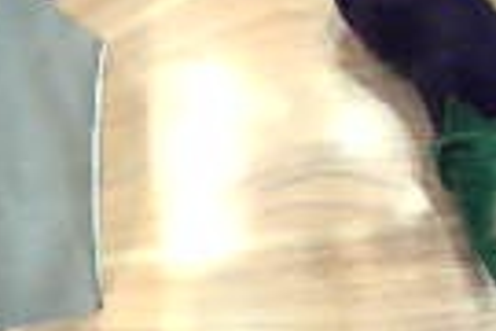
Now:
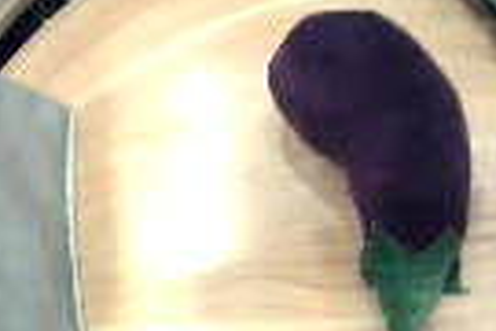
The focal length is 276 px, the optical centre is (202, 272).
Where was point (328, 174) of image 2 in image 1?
[386, 78]
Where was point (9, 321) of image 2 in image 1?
[16, 231]
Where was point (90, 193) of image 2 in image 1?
[117, 113]
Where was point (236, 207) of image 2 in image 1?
[287, 110]
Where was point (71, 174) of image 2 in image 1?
[97, 99]
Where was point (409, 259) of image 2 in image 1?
[478, 127]
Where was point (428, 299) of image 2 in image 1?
out of view
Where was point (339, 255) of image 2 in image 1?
[398, 153]
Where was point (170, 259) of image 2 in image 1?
[210, 167]
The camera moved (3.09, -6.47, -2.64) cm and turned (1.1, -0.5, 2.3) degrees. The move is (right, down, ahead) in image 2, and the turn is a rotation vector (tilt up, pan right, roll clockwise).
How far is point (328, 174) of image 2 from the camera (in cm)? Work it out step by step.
Match in image 1: (386, 78)
Lens distortion: too large to triangulate
Depth: about 16.7 cm
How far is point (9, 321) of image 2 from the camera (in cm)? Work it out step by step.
Match in image 1: (16, 231)
Lens distortion: too large to triangulate
Depth: about 20.8 cm
